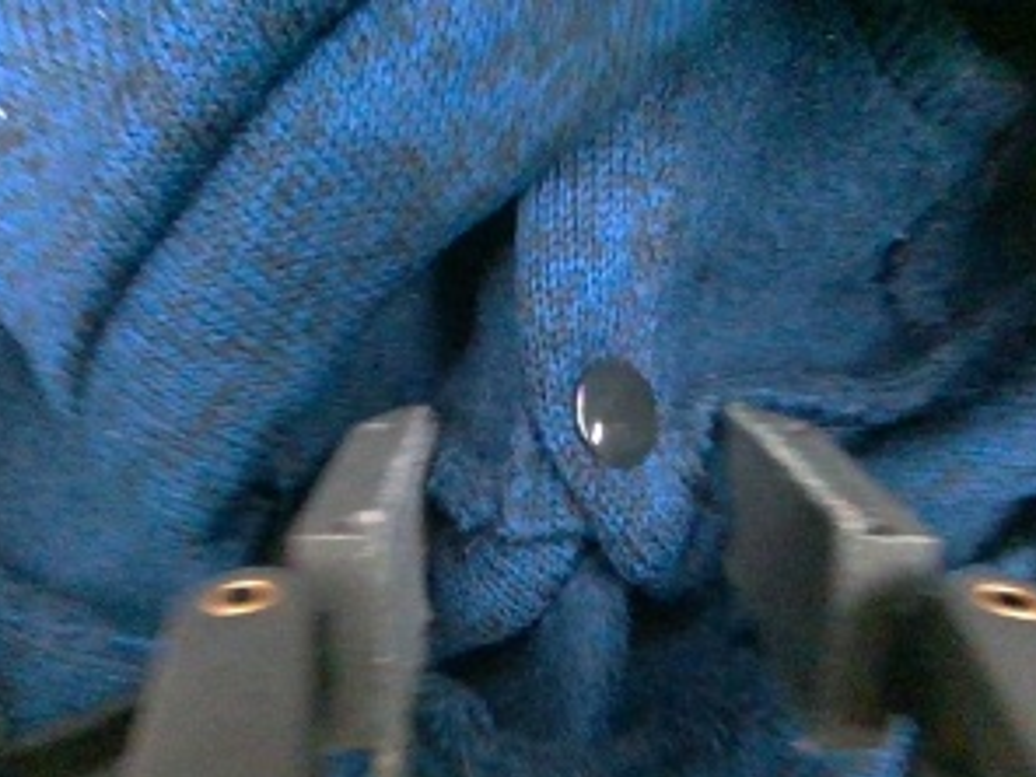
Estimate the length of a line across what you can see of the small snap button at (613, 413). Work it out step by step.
Actual span ≈ 1.0 cm
Edge pixels: (575, 413), (656, 413)
Span in pixels = 656 - 575 = 81 px
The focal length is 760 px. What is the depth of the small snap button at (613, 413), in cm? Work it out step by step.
Depth = focal length · actual span / span in pixels = 760 · 1.0 / 81 = 9.4 cm
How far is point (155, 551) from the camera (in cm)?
9.2
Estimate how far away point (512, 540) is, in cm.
9.0
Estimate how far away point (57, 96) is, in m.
0.075
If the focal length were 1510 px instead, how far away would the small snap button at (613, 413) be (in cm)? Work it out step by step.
Depth = focal length · actual span / span in pixels = 1510 · 1.0 / 81 = 18.6 cm
